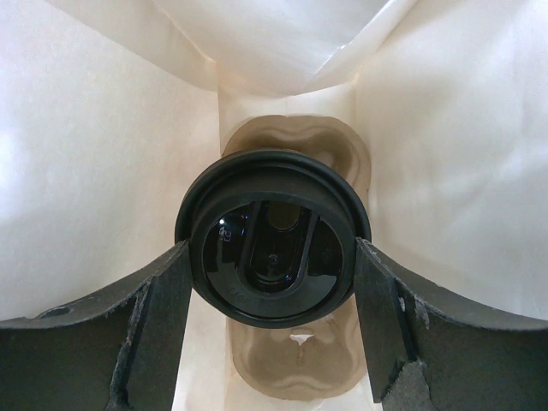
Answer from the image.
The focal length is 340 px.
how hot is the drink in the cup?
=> can't tell from the photo
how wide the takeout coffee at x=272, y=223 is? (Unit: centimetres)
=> Approximately 7.9 centimeters.
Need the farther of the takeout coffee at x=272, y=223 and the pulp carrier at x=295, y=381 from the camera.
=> I'd go with the pulp carrier.
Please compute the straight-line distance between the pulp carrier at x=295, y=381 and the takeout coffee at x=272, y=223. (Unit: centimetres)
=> Roughly 16.7 centimeters in a straight line.
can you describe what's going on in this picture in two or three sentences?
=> two dark gripper fingers are holding a round black cup from either side, seen from above. below it is a brownish molded drink carrier, and pale, papery walls like the inside of a bag surround everything.
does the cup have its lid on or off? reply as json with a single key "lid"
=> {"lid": "on"}
